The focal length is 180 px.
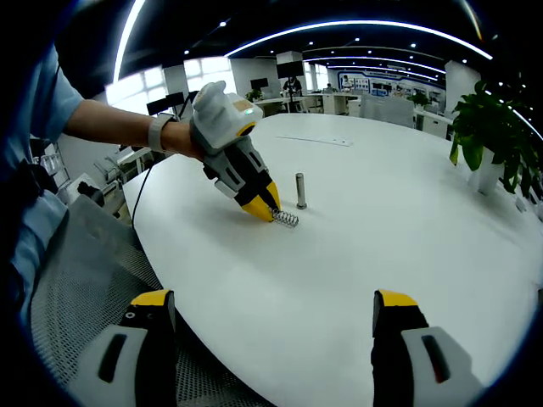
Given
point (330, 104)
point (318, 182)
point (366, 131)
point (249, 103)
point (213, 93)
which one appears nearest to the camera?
point (213, 93)

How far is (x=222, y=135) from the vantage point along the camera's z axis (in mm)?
180

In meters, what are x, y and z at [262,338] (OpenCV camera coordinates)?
(-0.012, 0.125, 0.140)

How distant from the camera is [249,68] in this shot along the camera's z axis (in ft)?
14.648

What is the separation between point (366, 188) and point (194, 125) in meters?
0.307

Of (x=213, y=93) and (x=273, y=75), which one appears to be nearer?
(x=213, y=93)

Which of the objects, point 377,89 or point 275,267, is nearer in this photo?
point 275,267

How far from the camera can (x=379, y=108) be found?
3.384ft

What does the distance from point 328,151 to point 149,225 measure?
19.58 inches

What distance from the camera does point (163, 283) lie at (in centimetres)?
19.9

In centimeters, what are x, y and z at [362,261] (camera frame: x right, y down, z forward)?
(10.7, 6.4, 19.3)

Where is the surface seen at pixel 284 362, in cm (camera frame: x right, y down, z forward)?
(0.9, 13.8, 11.7)

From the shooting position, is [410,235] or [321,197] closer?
[410,235]

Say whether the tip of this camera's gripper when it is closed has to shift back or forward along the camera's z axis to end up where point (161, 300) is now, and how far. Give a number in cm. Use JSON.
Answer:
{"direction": "back", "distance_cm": 4.7}

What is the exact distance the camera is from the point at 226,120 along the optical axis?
0.561 feet

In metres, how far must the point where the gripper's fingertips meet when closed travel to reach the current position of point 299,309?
0.058

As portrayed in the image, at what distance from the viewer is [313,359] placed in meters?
0.116

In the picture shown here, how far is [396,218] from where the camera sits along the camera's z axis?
0.237 m

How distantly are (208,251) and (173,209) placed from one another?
17.6 centimetres

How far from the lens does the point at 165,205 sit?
0.369 metres

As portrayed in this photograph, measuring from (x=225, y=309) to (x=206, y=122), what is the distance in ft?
0.677

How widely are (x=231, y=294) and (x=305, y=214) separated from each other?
16.2 cm

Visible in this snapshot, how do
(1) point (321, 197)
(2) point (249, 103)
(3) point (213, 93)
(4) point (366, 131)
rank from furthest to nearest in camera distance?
1. (4) point (366, 131)
2. (1) point (321, 197)
3. (2) point (249, 103)
4. (3) point (213, 93)

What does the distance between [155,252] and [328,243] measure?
277 millimetres

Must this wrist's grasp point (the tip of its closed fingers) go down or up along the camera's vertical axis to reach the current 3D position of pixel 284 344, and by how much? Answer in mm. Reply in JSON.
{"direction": "down", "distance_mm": 65}

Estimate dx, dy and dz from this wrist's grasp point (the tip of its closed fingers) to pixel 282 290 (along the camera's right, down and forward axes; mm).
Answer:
(4, 27, 57)

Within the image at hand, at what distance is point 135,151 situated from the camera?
161.0 centimetres
